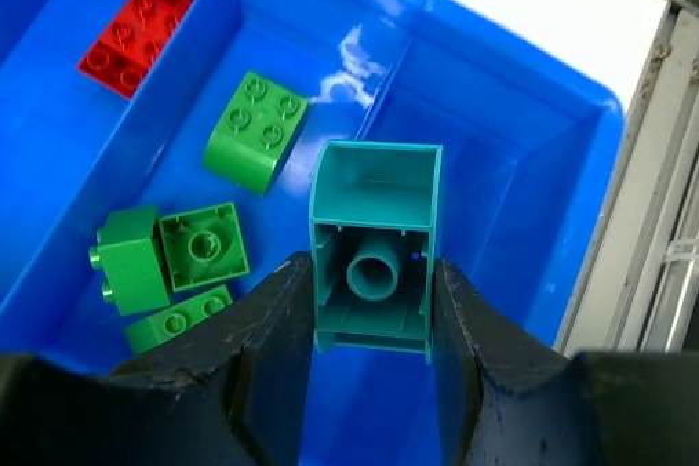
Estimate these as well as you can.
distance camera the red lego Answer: Approx. 235 millimeters.
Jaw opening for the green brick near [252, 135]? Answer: Approx. 33 millimeters.
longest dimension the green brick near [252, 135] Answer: Approx. 48 millimeters.
